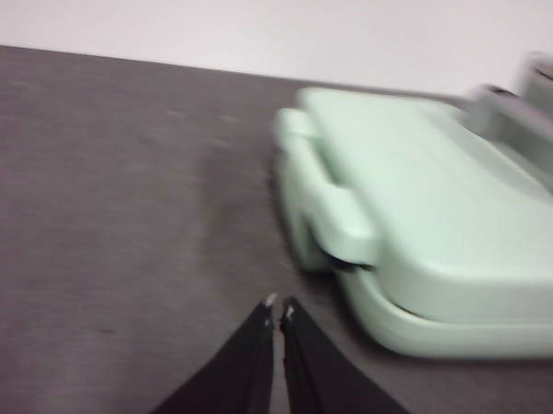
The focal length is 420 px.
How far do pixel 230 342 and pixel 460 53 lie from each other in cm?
78.7

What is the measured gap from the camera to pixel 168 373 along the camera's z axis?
22.7cm

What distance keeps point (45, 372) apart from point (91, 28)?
1.809ft

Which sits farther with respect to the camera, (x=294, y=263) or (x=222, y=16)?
(x=222, y=16)

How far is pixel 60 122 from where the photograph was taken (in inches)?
17.53

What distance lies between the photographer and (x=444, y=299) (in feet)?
0.69

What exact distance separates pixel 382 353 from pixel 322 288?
2.42 inches

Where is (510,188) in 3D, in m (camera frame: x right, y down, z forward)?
(0.156, -0.012, 0.280)

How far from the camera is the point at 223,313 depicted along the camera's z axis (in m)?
0.27

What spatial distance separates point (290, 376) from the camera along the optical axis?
0.11m

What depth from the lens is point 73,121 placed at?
0.45 metres

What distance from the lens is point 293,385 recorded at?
10.3 centimetres

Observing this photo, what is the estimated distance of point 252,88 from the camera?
2.119 ft

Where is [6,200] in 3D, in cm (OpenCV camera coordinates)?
(-20.7, -0.5, 32.5)

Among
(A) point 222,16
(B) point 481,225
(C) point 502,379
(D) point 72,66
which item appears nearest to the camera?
(B) point 481,225

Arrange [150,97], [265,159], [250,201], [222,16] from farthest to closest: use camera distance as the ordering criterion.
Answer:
[222,16]
[150,97]
[265,159]
[250,201]

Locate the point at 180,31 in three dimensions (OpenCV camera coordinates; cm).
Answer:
(-14.6, -26.7, 64.3)

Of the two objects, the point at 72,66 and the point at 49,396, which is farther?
the point at 72,66

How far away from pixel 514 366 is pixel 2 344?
305 mm

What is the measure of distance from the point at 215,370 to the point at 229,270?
22.0cm

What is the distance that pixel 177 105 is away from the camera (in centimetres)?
53.7

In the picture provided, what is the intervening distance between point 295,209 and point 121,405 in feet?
0.53

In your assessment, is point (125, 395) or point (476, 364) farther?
point (476, 364)
